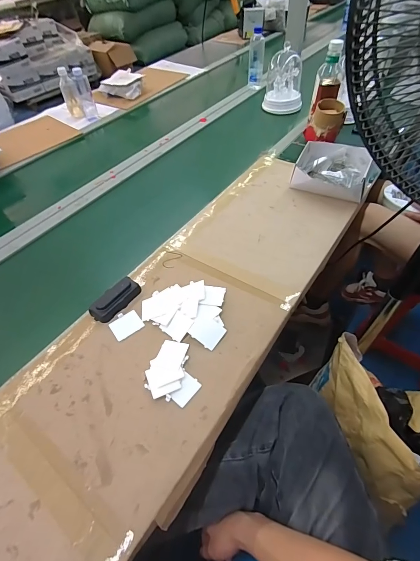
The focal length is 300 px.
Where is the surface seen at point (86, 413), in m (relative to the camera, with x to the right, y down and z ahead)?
(-0.197, 0.213, 0.481)

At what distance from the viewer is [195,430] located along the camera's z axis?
1.481ft

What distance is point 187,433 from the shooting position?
44.9cm

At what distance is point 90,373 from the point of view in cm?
52.4

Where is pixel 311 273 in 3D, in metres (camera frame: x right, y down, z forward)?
(0.216, -0.016, 0.641)

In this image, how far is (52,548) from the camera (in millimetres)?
373

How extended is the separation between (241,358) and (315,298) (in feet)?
2.475

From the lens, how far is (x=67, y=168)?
1.209 meters

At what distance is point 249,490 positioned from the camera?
0.497 meters

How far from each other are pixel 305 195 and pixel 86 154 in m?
0.937

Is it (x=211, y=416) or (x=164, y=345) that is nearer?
(x=211, y=416)

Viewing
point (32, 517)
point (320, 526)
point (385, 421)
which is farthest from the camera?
point (385, 421)

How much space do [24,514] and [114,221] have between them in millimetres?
642

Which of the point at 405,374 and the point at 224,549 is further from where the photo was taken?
the point at 405,374

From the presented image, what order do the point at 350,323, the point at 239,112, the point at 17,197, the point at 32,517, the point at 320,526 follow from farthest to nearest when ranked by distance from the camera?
the point at 350,323 → the point at 239,112 → the point at 17,197 → the point at 320,526 → the point at 32,517

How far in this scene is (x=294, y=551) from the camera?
401 mm

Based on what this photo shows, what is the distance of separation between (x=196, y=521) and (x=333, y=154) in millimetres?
910

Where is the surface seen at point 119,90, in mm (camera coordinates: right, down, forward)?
(-422, -880, 1393)

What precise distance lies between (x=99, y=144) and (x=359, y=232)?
1.090m

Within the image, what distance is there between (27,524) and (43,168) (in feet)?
3.703

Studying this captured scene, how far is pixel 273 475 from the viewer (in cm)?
50.1

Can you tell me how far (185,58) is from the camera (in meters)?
2.012

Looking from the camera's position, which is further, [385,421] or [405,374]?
[405,374]
